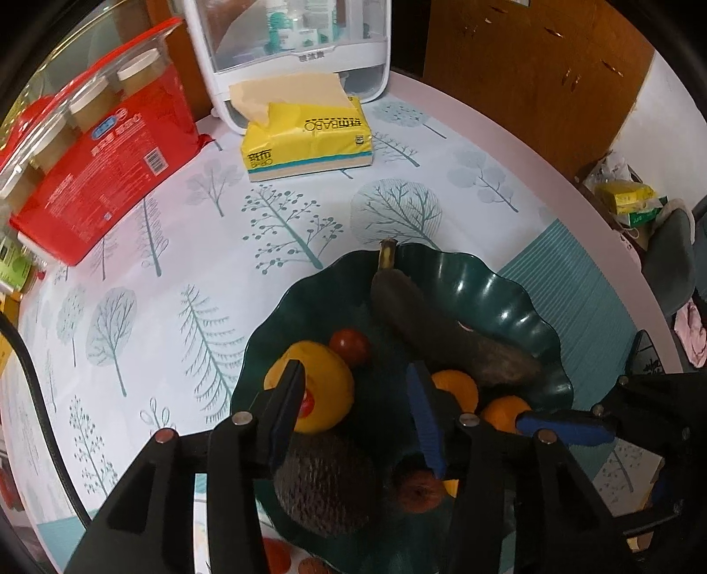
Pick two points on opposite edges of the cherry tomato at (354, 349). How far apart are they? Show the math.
Actual size ≈ 2.8 cm
Edge pixels: (336, 331), (367, 361)
Size in pixels = √((367 - 336)² + (361 - 331)²) = 43 px
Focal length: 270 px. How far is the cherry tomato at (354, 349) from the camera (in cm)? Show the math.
Depth = focal length · actual size / size in pixels = 270 · 2.8 / 43 = 17.6 cm
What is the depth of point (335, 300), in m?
0.19
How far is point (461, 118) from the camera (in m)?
0.33
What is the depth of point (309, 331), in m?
0.18
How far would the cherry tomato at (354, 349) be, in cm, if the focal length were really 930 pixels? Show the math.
Depth = focal length · actual size / size in pixels = 930 · 2.8 / 43 = 60.6 cm
